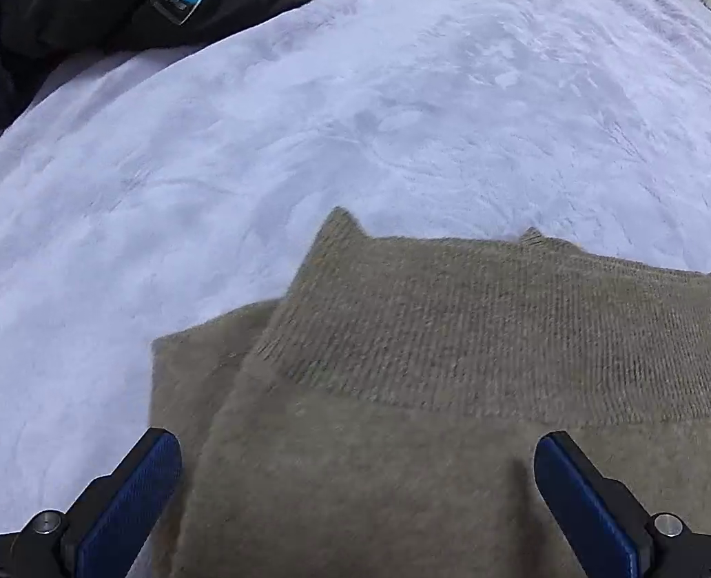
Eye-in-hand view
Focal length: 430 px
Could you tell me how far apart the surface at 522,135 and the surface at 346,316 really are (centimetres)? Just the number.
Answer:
15.5
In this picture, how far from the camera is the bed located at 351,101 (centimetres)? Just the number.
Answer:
23.3
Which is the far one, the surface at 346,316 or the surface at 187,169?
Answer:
surface at 187,169
